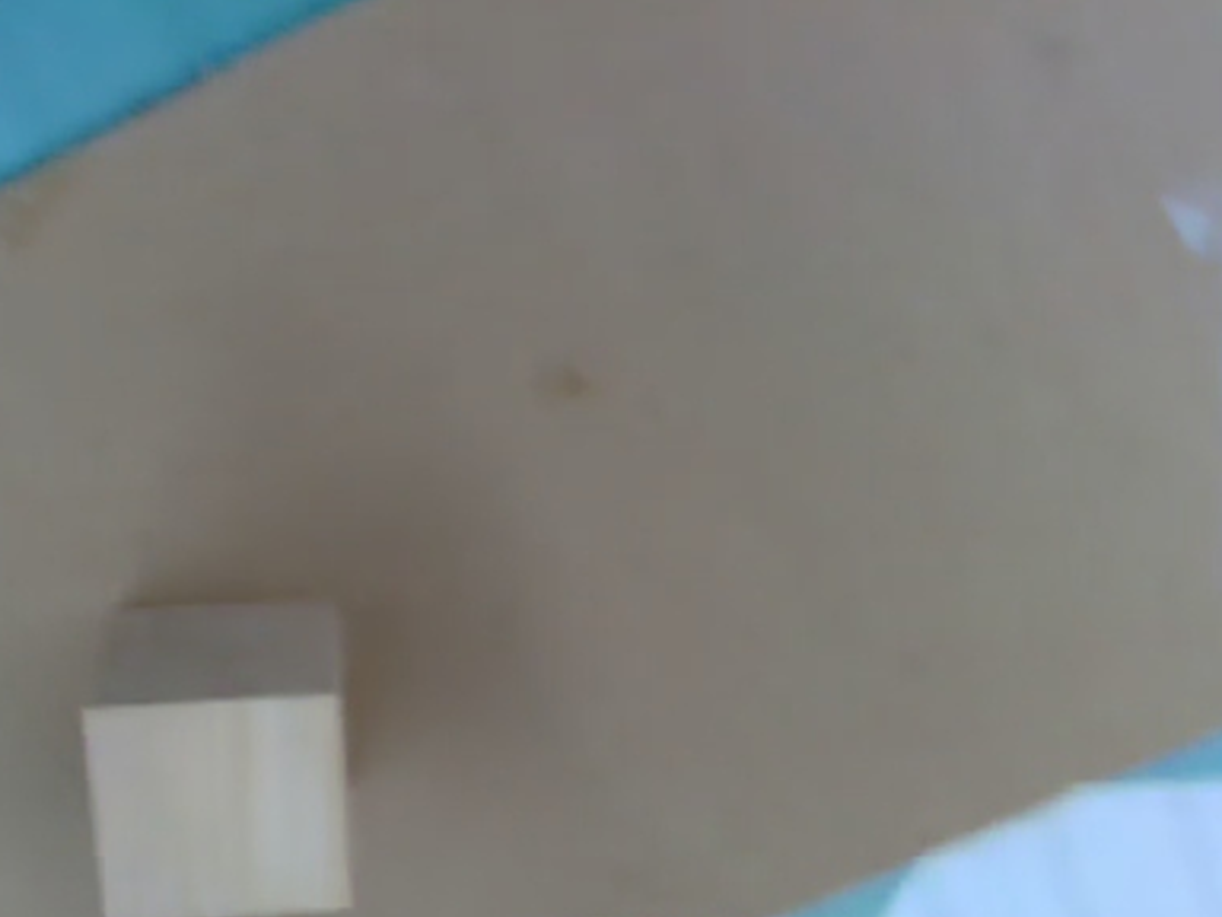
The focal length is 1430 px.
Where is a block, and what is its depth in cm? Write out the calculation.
Location: (214, 733)
Endpoints: (89, 769), (343, 757)
Apparent size = sqrt((343 - 89)**2 + (769 - 757)**2) = 254 px
Actual size ~ 5.9 cm
Depth = focal length * actual size / apparent size = 1430 * 5.9 / 254 = 33.2 cm
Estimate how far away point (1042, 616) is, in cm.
40.6
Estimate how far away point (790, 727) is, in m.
0.414
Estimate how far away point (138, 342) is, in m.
0.361
